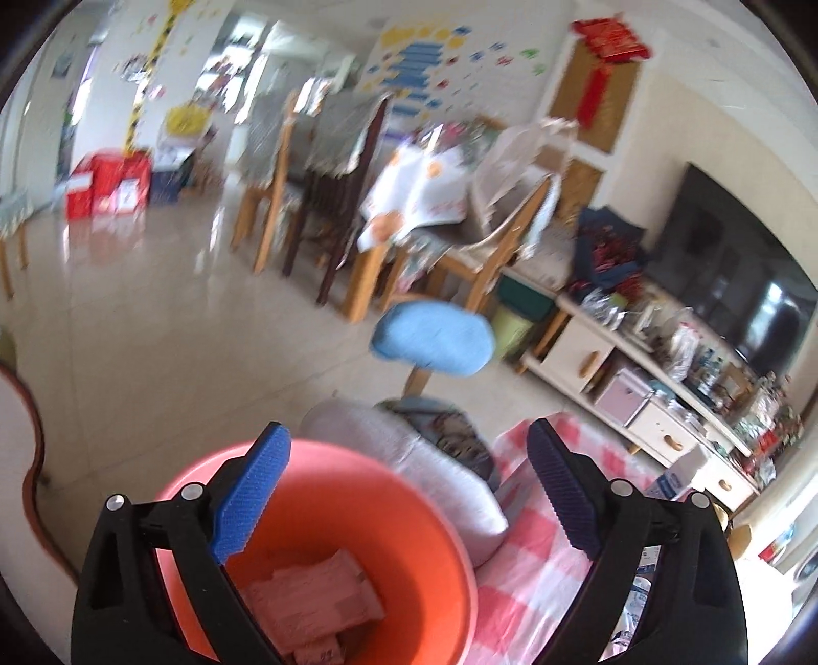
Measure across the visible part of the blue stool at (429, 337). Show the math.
True span ~ 15.7 cm
Edge pixels: (416, 300), (443, 373)
Apparent span = sqrt((443 - 416)**2 + (373 - 300)**2) = 78 px
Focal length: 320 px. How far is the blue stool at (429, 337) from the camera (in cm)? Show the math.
Distance = focal length * true span / apparent span = 320 * 15.7 / 78 = 64.4 cm
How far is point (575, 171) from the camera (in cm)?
132.9
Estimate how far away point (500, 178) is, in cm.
100.8
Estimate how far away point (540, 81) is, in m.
1.266
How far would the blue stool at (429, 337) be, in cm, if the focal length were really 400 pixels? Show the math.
Distance = focal length * true span / apparent span = 400 * 15.7 / 78 = 80.5 cm
